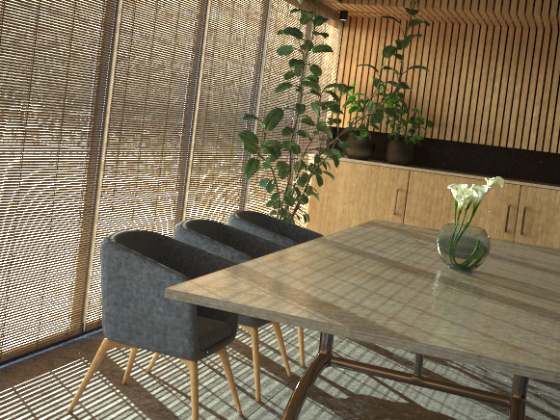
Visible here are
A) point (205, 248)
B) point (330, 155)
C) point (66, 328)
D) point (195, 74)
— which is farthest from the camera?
point (330, 155)

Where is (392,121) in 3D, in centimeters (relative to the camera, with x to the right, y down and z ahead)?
(138, -109, 1064)

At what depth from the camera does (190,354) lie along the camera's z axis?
4.23 meters

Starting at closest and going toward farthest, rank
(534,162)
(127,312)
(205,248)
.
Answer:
(127,312) → (205,248) → (534,162)

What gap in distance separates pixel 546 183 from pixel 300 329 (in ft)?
17.9

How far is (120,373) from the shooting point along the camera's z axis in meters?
5.21

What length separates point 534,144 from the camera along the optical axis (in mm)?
10388

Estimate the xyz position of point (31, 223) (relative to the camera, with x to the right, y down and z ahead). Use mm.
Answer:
(-1490, 81, 5034)

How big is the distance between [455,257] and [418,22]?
3802 millimetres

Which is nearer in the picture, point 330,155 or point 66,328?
point 66,328

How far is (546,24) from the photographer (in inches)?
387

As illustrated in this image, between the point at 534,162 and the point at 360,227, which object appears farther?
the point at 534,162

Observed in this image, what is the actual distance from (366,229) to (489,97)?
4836 mm

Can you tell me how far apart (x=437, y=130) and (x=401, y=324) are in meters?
7.65

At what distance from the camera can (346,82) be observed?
11.0 metres

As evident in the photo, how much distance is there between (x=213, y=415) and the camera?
4.74 meters

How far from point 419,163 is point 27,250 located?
6.87 metres

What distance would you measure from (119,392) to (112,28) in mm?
2389

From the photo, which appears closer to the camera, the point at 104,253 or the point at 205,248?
the point at 104,253

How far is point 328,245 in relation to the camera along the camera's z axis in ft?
17.2

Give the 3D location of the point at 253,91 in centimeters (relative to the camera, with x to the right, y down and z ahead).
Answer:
(-26, -115, 825)

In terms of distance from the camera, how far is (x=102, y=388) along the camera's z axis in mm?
4895

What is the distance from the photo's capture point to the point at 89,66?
211 inches
